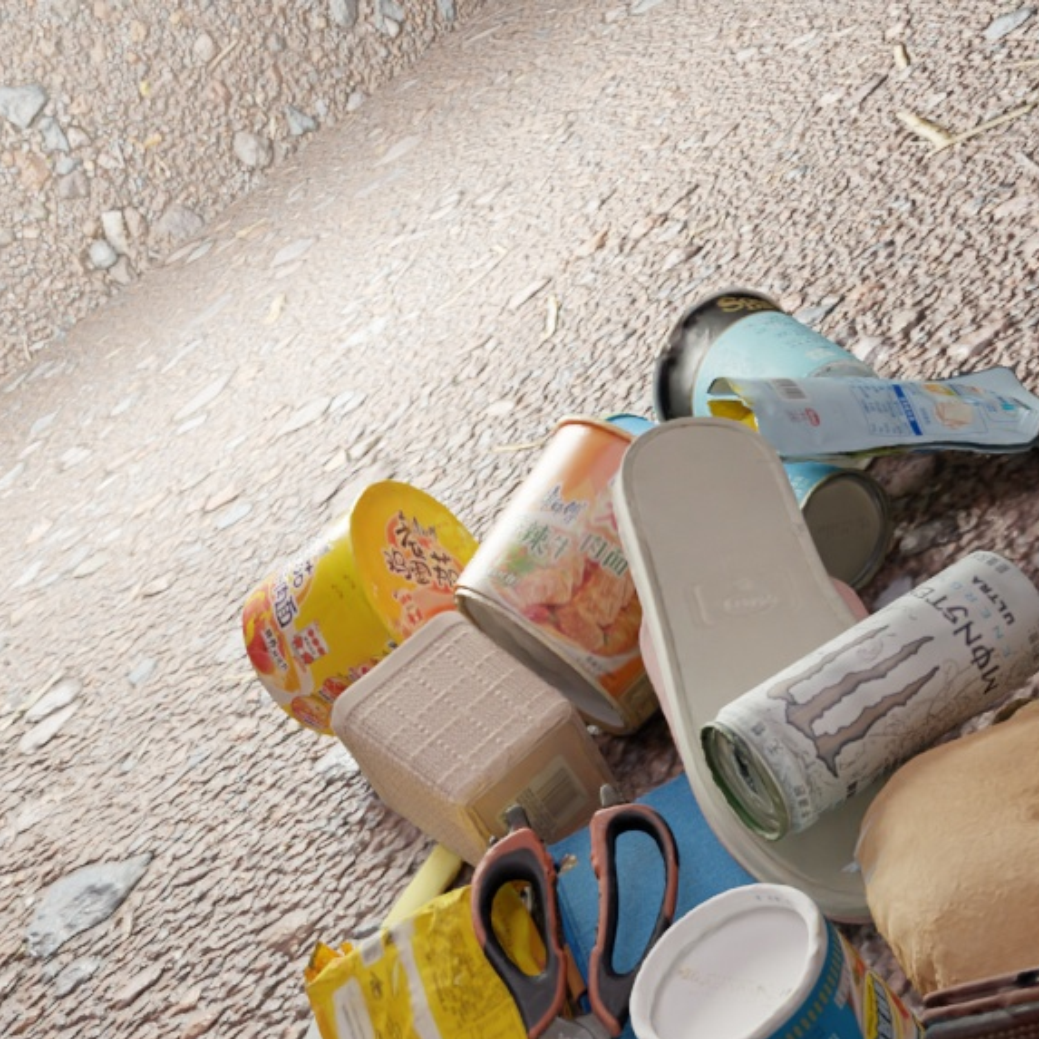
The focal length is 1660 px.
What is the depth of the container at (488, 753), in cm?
84.0
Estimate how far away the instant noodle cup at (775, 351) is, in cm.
99.3
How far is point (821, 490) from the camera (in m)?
0.905
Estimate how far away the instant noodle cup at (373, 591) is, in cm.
100.4
